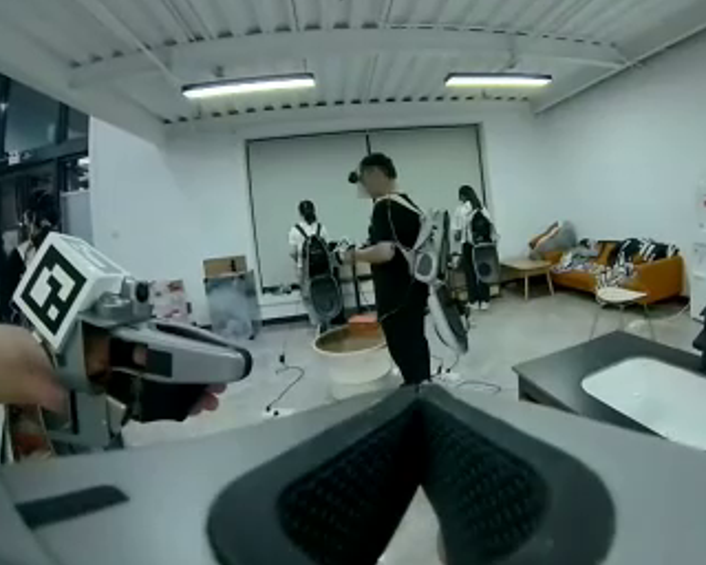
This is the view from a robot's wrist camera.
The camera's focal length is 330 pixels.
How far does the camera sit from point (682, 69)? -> 179 centimetres
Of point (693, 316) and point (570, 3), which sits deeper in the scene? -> Point (693, 316)
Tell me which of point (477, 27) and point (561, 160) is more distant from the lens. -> Point (561, 160)
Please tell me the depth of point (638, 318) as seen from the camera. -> 247 centimetres
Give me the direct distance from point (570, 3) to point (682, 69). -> 141 centimetres
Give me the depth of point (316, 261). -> 351 centimetres
